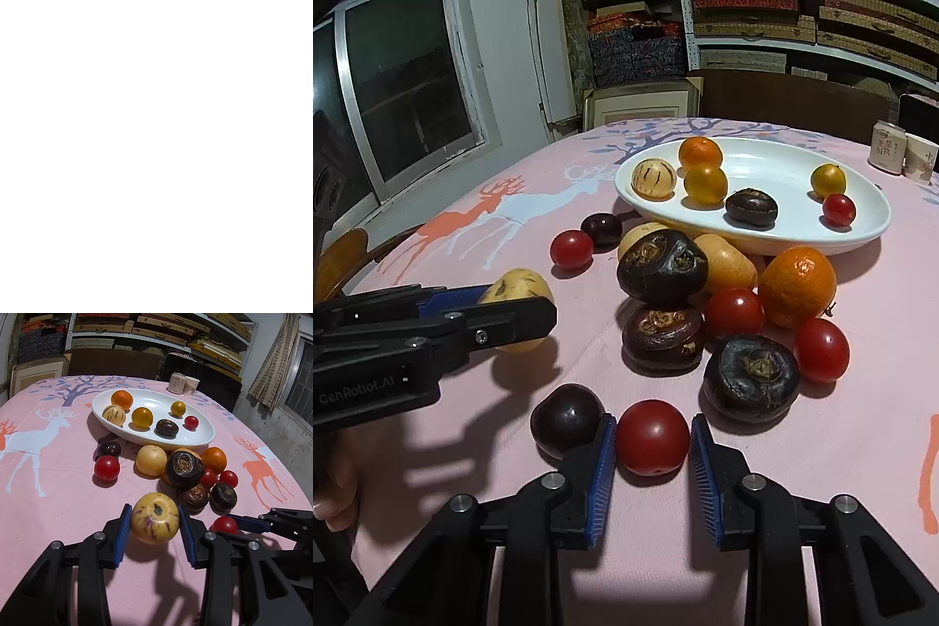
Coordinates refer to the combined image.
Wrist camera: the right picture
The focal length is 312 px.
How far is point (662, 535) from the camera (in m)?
0.10
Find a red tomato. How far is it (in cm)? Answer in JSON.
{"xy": [652, 438], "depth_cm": 10.9}
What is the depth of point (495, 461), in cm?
12.8
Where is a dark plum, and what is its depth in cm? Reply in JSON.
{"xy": [565, 420], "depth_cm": 11.7}
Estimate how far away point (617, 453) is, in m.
0.12
